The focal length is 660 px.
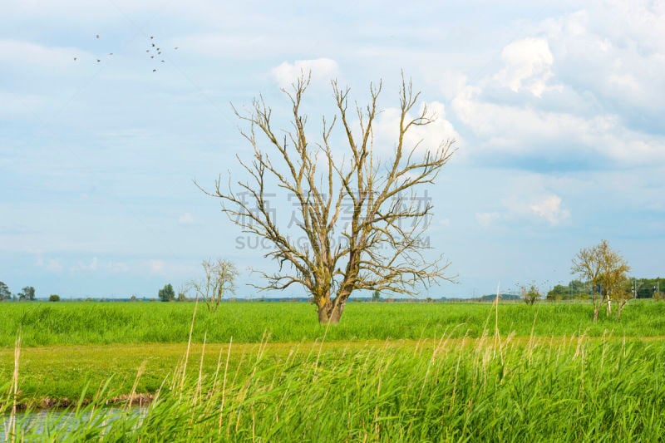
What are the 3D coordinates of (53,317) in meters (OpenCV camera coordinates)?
(-9.35, 3.21, 22.17)

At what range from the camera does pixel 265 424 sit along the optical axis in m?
5.58

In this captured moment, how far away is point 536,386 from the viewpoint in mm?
7246

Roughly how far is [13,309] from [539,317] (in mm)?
20348

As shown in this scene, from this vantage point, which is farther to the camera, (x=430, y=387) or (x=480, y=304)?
(x=480, y=304)

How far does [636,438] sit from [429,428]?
2.49m

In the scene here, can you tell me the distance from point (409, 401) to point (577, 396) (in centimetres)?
224

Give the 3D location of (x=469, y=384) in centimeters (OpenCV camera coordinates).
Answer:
(151, 180, 730)

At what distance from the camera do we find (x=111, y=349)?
58.9 feet

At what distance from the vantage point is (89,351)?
1762 centimetres

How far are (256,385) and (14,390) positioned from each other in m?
2.00

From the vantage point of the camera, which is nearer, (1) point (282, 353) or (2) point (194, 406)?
(2) point (194, 406)

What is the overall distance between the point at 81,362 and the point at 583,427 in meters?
11.3

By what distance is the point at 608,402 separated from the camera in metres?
7.72

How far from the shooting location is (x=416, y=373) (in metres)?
7.25

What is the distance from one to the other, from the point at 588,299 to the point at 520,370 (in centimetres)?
5518

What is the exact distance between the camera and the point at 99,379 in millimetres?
13039

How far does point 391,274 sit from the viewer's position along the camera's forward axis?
23.2 metres

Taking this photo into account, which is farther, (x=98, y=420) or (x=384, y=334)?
(x=384, y=334)

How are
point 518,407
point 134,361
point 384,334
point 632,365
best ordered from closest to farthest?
point 518,407, point 632,365, point 134,361, point 384,334

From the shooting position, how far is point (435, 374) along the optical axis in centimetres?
728

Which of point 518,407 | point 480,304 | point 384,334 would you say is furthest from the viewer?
point 480,304

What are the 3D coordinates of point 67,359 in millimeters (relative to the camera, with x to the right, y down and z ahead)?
(-6156, 3209, 15375)
